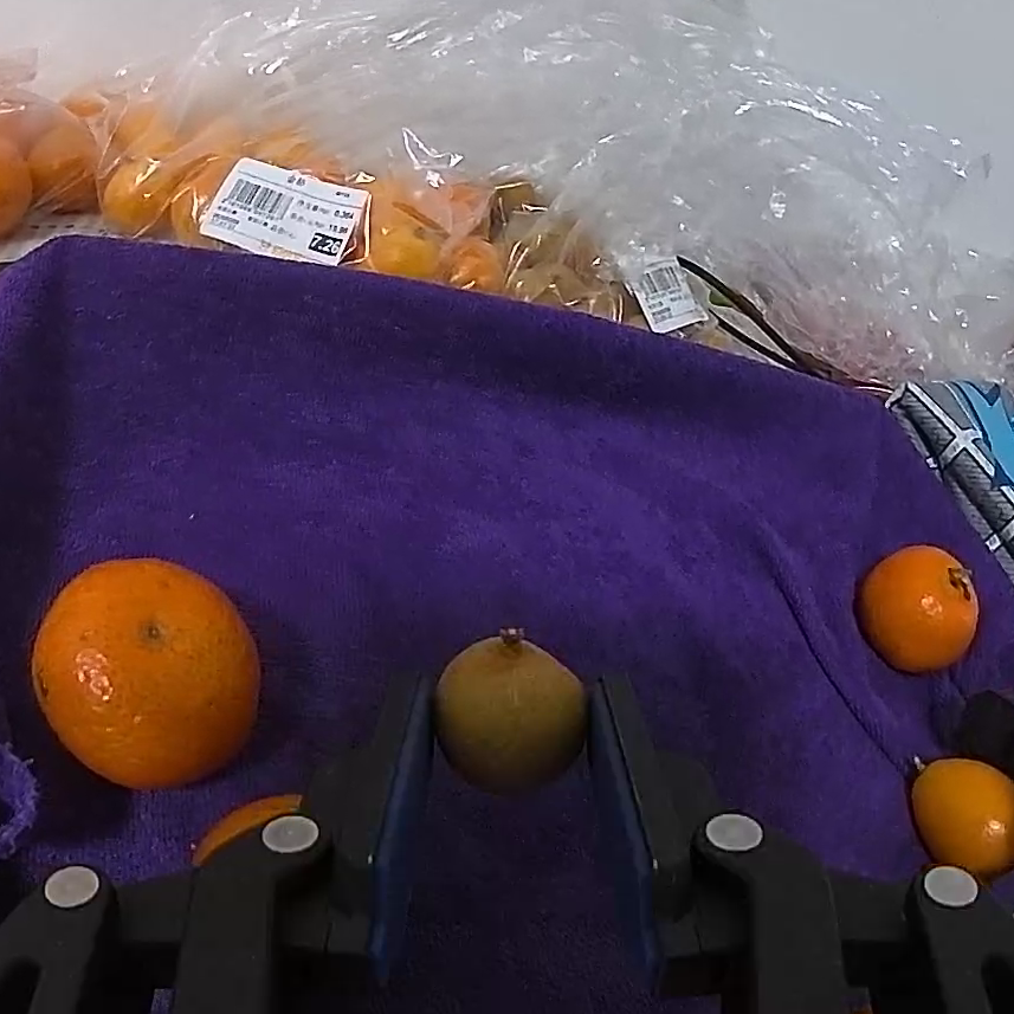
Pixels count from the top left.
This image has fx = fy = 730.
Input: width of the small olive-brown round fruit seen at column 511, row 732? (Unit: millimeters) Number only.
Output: 24
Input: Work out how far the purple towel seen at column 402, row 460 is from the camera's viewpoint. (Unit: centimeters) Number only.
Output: 20.2
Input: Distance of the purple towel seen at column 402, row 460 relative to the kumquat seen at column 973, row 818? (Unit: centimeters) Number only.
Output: 18.8
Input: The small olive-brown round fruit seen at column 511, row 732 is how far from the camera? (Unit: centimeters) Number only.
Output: 10.6
